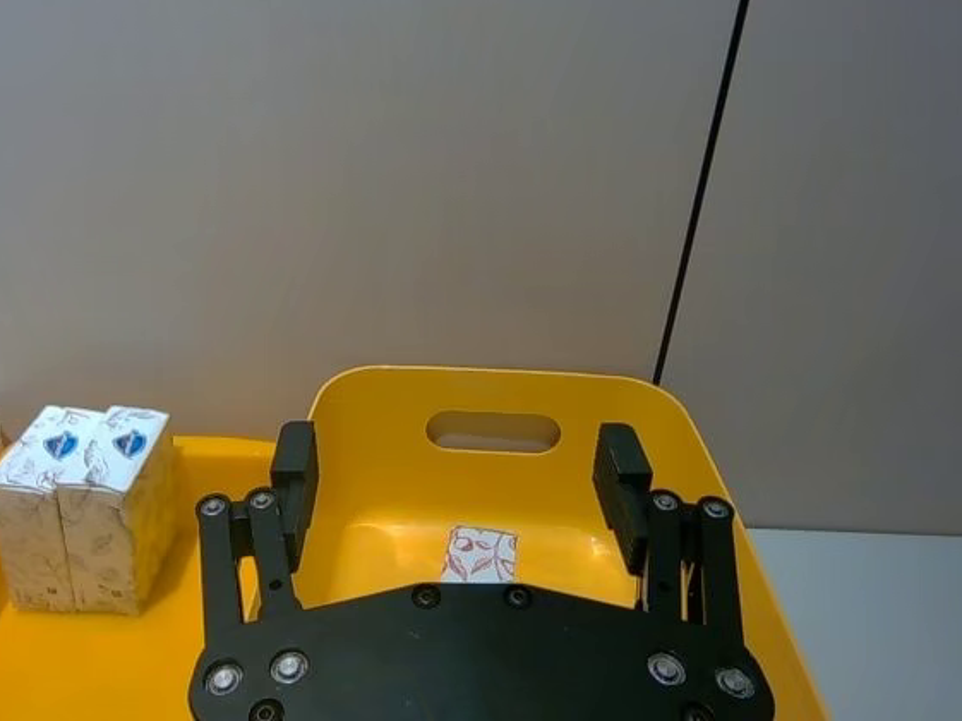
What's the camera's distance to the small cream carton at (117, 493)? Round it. Estimated at 32 centimetres.
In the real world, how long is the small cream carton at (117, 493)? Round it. Looks like 11 centimetres.
